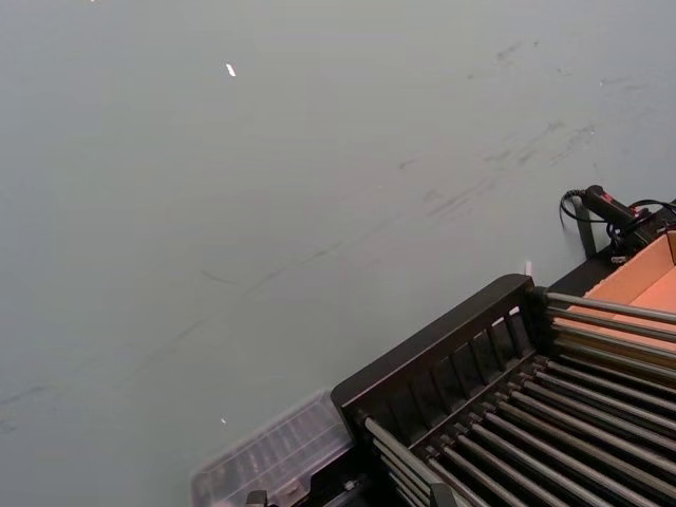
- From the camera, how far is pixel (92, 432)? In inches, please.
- I'd say 15.0 in.
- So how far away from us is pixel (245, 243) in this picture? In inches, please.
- Depth: 15.5 in.
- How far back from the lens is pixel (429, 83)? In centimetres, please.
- 43.3 cm, roughly.
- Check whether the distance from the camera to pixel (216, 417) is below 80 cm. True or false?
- True
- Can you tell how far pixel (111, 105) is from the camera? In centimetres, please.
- About 33.4 cm.
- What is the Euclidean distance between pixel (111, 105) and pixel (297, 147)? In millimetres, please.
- approx 156 mm
